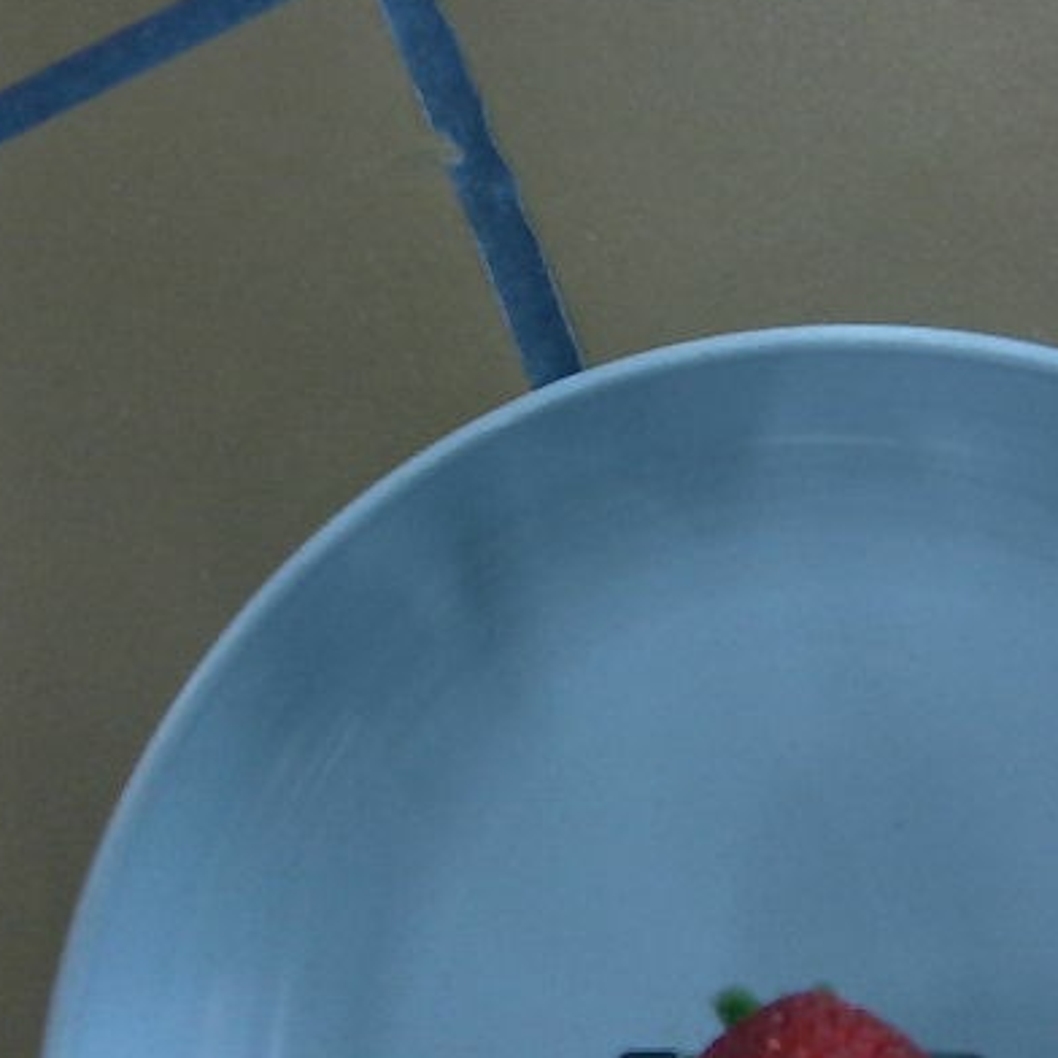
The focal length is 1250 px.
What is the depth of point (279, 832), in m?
0.17
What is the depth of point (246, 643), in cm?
16.6
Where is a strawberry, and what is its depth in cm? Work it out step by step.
Location: (811, 1048)
Endpoints: (711, 1045), (916, 1045)
Apparent span = 916 - 711 = 205 px
Actual span ≈ 2.3 cm
Depth = focal length · actual span / apparent span = 1250 · 2.3 / 205 = 14.0 cm
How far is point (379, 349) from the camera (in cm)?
20.0
